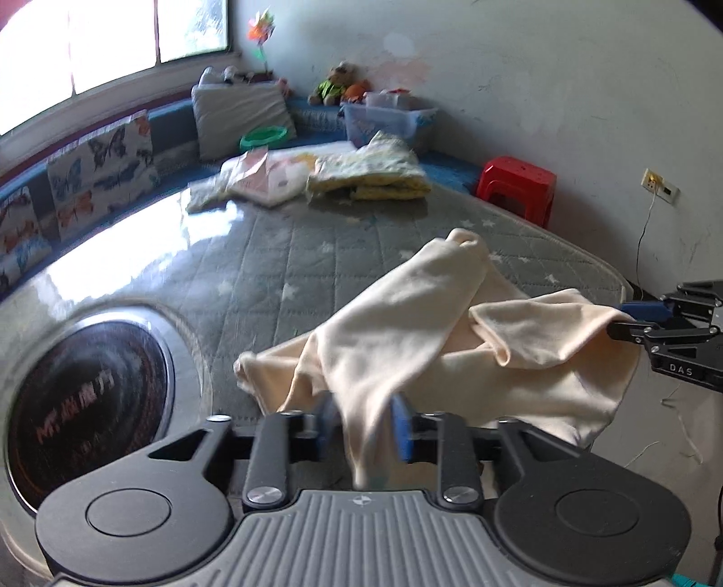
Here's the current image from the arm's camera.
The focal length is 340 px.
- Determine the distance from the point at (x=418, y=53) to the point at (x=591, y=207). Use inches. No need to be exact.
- Roughly 45in.
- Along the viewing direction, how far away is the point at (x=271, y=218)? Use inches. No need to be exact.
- Depth: 17in.
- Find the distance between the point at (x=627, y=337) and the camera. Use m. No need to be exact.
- Depth: 0.22m.
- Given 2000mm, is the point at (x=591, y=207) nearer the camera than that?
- Yes.
